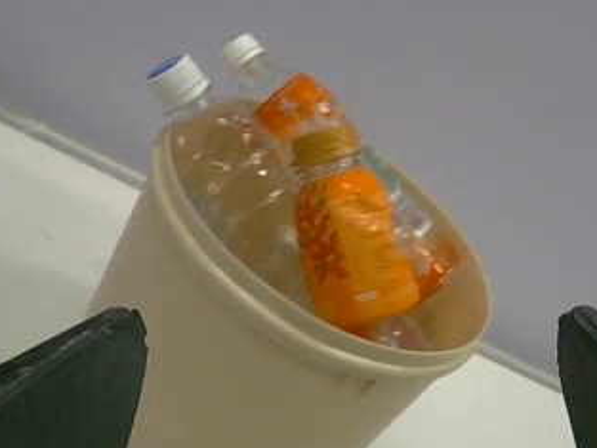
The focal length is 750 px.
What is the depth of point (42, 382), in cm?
10.6
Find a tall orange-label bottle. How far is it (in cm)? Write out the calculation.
Pixel: (357, 267)
Edges: (310, 130), (374, 320)
Apparent size = sqrt((374 - 310)**2 + (320 - 130)**2) = 200 px
Real size ~ 11.7 cm
Distance = focal length * real size / apparent size = 750 * 11.7 / 200 = 43.9 cm
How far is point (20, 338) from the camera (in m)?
0.566
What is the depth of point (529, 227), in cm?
88.3
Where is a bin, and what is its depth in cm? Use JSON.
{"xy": [264, 397], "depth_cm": 39.4}
